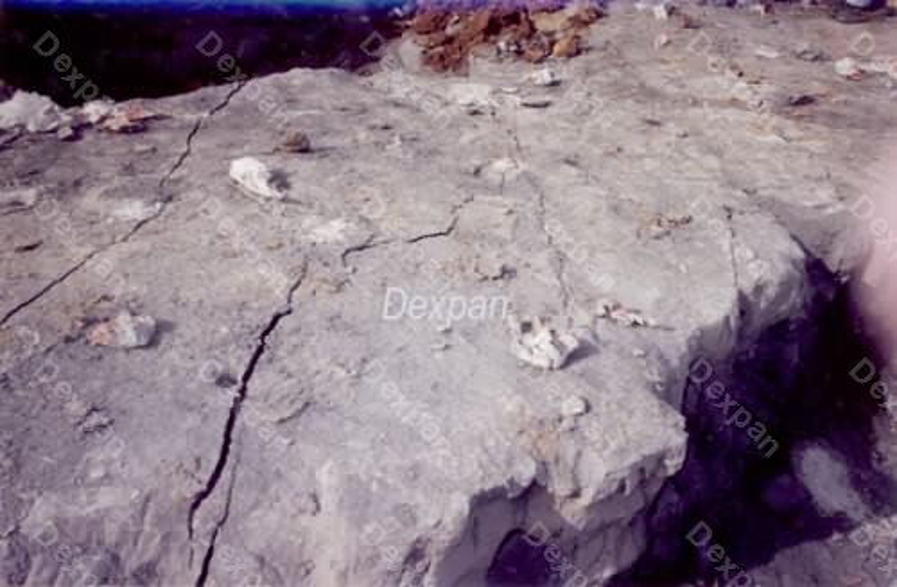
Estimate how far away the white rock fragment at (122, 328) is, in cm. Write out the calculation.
Endpoints: (92, 326), (156, 334)
Real size ≈ 16.6 cm
Size in the image = sqrt((156 - 92)^2 + (334 - 326)^2) = 64 px
Focal length ≈ 710 px
Distance from the camera = focal length * real size / size in the image = 710 * 16.6 / 64 = 184.2 cm
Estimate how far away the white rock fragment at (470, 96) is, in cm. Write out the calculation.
Endpoints: (448, 96), (495, 96)
Real size ≈ 21.6 cm
Size in the image = 495 - 448 = 47 px
Distance from the camera = focal length * real size / size in the image = 710 * 21.6 / 47 = 326.3 cm
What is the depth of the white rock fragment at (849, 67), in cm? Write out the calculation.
Endpoints: (834, 67), (861, 67)
Real size ≈ 14.6 cm
Size in the image = 861 - 834 = 27 px
Distance from the camera = focal length * real size / size in the image = 710 * 14.6 / 27 = 383.9 cm
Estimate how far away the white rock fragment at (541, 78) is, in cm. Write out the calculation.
Endpoints: (526, 79), (557, 75)
Real size ≈ 15.0 cm
Size in the image = sqrt((557 - 526)^2 + (79 - 75)^2) = 31 px
Distance from the camera = focal length * real size / size in the image = 710 * 15.0 / 31 = 343.5 cm
